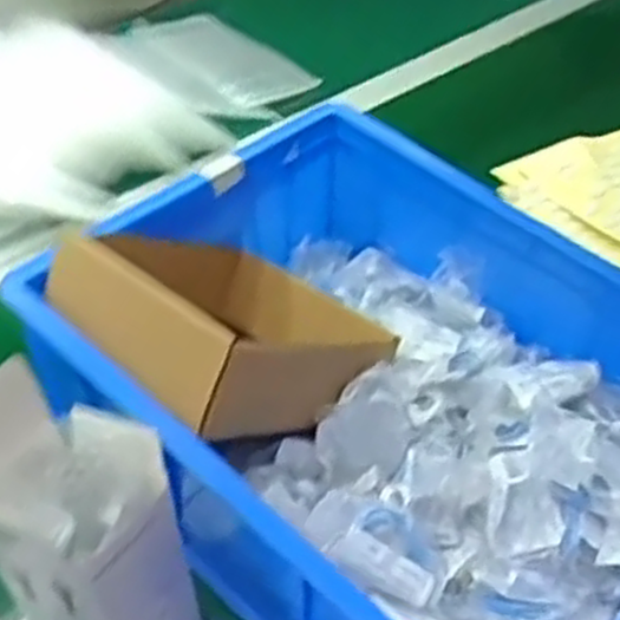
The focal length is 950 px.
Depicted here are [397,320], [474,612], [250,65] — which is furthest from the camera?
[250,65]

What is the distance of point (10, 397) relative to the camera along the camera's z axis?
0.516 m

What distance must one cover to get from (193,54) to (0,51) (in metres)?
0.247

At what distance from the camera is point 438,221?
79.9cm

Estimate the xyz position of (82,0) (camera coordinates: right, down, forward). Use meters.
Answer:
(-0.357, -0.485, 1.510)

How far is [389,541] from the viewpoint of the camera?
25.15 inches

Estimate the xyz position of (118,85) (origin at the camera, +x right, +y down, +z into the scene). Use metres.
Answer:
(-0.189, -0.223, 0.952)

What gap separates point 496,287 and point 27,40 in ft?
1.801

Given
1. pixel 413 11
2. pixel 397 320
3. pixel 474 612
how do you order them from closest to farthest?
pixel 474 612 < pixel 397 320 < pixel 413 11

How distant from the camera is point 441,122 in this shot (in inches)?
50.14

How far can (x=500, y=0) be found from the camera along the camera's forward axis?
4.319 feet

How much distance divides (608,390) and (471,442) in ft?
0.400

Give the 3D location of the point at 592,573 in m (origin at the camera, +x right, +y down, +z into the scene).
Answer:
(0.196, 0.183, 0.646)

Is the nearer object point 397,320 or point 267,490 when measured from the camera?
point 267,490

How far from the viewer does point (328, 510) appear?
25.63 inches

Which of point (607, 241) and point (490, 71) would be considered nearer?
point (607, 241)

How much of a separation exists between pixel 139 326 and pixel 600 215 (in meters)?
0.447

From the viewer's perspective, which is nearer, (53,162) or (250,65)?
(53,162)

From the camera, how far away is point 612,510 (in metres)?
0.634

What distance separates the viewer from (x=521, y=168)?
910mm

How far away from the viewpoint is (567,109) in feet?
4.315

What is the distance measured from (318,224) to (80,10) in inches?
32.61

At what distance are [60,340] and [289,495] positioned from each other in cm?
18.8
